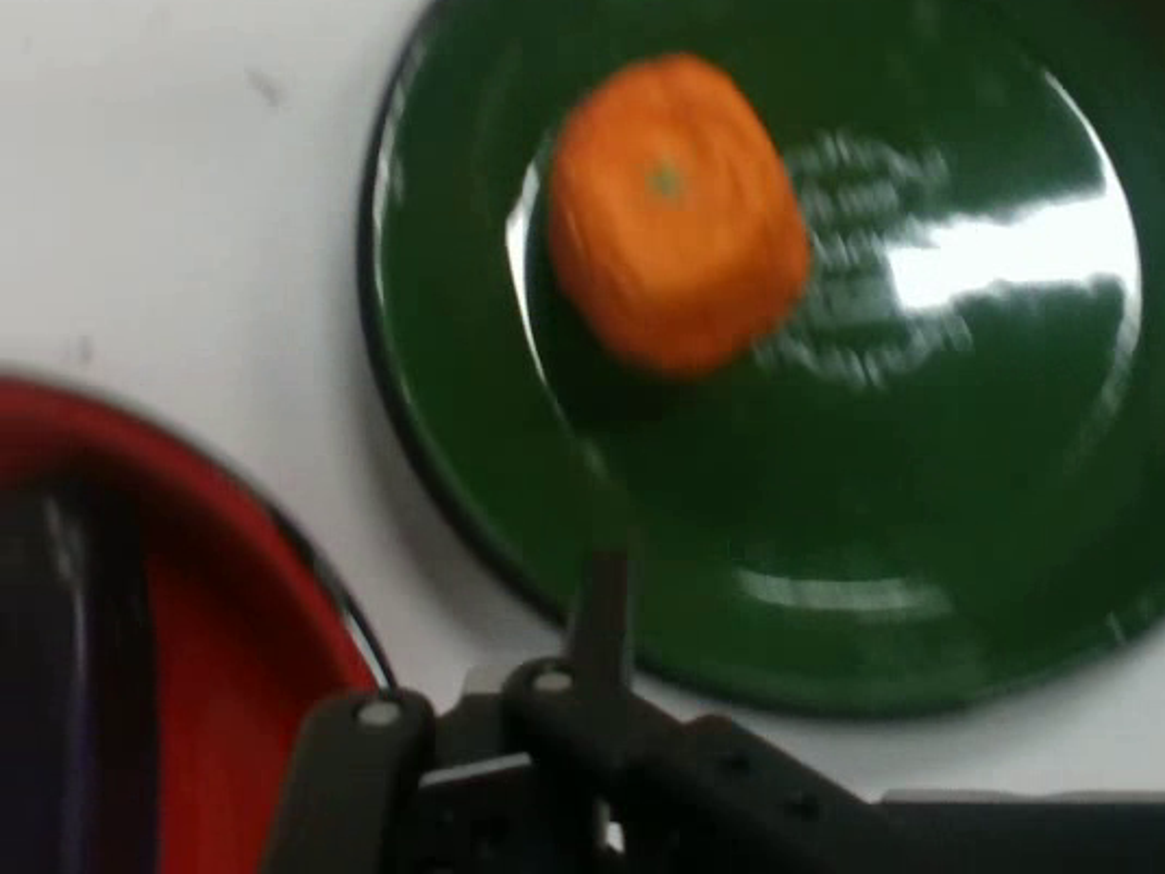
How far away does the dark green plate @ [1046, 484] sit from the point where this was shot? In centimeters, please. 31.3
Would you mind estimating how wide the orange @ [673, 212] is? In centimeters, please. 5.7
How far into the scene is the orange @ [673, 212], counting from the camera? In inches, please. 11.2
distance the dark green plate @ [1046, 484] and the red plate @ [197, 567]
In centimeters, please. 19.5
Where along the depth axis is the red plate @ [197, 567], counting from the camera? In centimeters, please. 29.3
